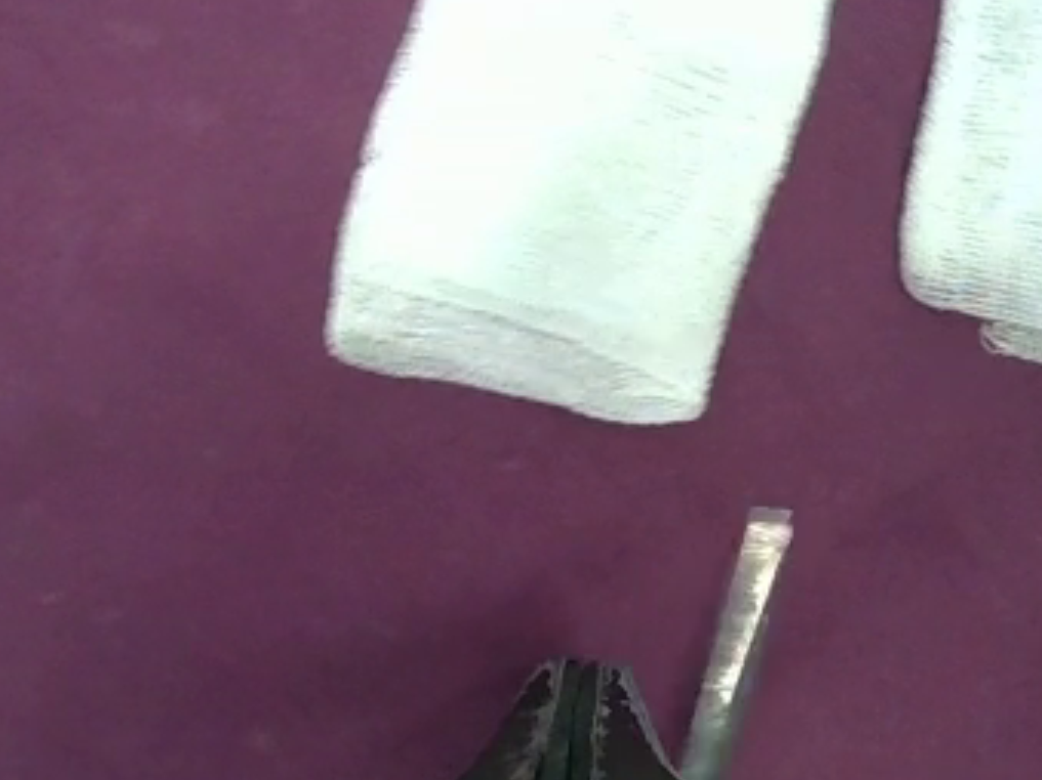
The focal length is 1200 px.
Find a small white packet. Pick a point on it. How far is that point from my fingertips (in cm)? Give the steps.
Where the fingertips would meet: pixel (586, 678), depth ~ 14.8 cm
Small white packet: pixel (594, 99), depth ~ 14.5 cm
Ahead = object depth - fingertip depth = 14.5 - 14.8 = -0.3 cm
Right of the fingertips ~ 0.1 cm
Down from the fingertips ~ -7.1 cm
Distance = sqrt(ahead**2 + right**2 + down**2) = sqrt((-0.3)**2 + 0.1**2 + (-7.1)**2) = 7.1 cm
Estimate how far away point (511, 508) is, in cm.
15.2
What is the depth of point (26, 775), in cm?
14.4
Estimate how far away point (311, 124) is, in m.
0.14
